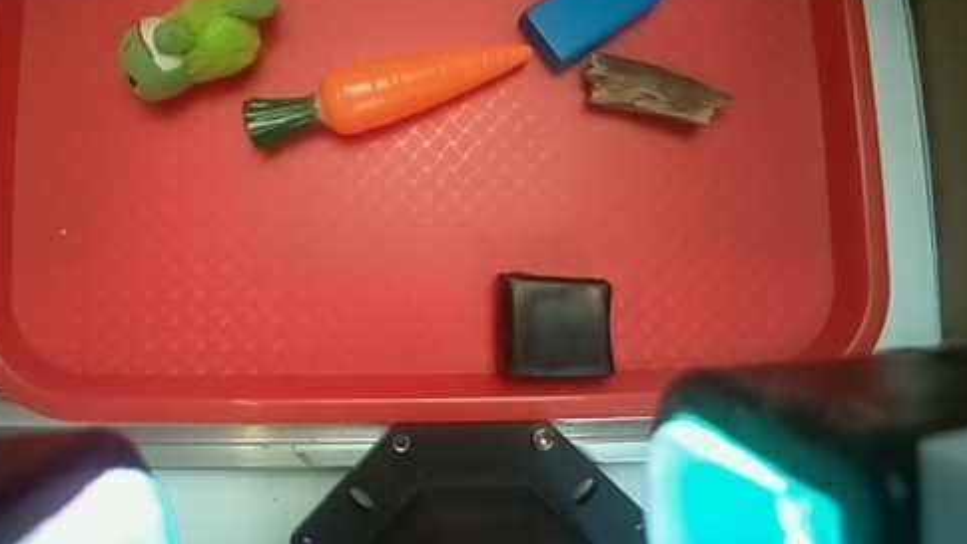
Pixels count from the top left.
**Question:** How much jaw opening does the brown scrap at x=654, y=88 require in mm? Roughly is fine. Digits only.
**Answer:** 21

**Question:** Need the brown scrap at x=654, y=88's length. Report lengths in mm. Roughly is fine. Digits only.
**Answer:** 63

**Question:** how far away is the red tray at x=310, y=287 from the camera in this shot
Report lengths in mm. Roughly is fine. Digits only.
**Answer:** 286

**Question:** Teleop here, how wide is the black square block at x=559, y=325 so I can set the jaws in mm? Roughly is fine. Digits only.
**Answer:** 44

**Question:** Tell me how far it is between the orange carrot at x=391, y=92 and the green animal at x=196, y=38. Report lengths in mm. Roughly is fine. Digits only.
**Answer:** 81

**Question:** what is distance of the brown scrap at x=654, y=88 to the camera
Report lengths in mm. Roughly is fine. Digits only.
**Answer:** 283

